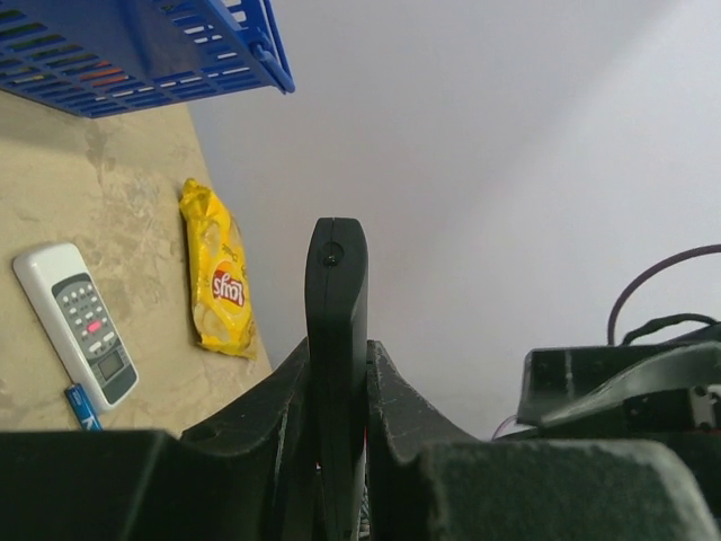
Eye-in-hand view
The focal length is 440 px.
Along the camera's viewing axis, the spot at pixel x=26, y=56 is 293 millimetres out.
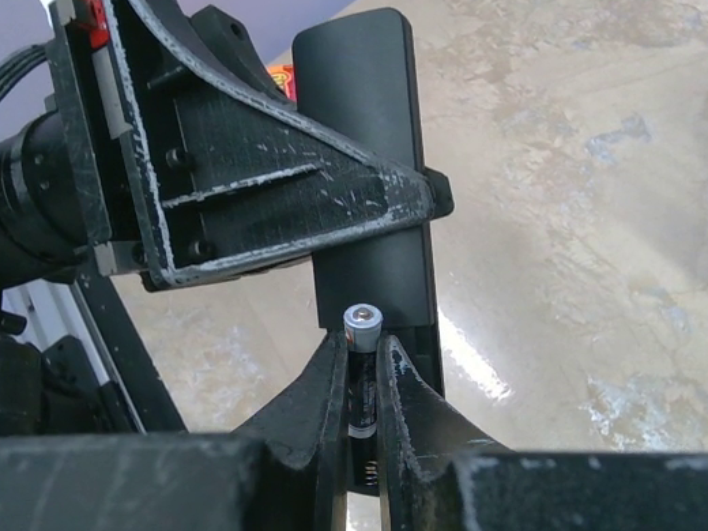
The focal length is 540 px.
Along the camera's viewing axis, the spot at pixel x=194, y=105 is 172 millimetres out.
